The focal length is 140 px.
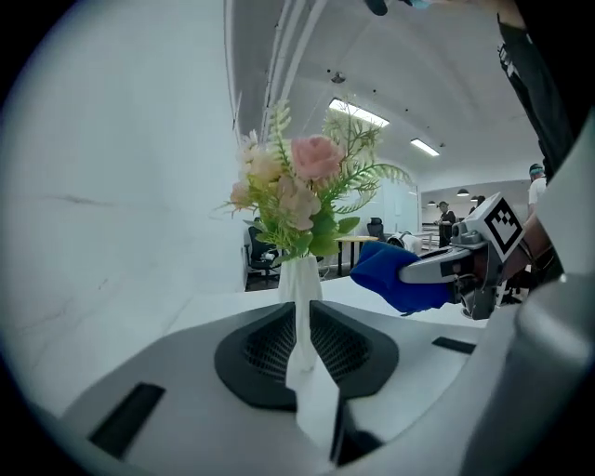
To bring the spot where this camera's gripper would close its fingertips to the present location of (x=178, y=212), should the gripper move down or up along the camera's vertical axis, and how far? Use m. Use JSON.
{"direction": "up", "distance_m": 0.137}

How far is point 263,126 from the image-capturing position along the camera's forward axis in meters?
1.862

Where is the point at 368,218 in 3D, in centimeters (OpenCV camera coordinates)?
(165.1, -41.5, 313.8)

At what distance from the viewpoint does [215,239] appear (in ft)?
2.672

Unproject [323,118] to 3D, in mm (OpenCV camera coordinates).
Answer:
(474, -2390, 2323)

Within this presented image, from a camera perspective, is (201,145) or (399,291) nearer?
(399,291)

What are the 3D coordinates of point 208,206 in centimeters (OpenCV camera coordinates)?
(-51.5, -16.7, 70.4)

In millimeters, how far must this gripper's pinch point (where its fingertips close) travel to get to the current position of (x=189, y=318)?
456

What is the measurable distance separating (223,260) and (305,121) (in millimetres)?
2952

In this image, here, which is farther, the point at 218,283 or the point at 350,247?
the point at 350,247

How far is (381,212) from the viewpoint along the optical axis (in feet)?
10.648

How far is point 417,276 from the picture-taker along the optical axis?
0.154 meters

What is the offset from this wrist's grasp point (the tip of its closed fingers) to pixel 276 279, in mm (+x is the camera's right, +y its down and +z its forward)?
(-399, 681, 2189)

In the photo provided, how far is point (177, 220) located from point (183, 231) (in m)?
0.057

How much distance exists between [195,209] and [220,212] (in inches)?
17.34

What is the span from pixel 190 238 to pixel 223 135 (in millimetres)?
883

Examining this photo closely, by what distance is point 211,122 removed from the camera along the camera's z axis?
0.580 meters

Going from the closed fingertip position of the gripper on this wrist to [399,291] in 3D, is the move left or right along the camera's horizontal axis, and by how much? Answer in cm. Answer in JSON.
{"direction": "right", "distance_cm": 13.7}

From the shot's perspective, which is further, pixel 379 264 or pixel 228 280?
pixel 228 280

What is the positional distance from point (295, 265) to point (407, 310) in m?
0.187

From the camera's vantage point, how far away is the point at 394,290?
0.569 feet

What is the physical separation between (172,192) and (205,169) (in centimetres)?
35.8

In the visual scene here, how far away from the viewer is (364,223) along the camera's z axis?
3.096 m

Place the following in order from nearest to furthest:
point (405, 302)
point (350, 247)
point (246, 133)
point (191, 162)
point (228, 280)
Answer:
point (405, 302) → point (191, 162) → point (228, 280) → point (246, 133) → point (350, 247)

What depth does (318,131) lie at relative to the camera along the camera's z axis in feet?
8.258

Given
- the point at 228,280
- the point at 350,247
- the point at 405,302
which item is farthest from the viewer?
the point at 350,247

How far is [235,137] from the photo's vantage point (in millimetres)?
1327
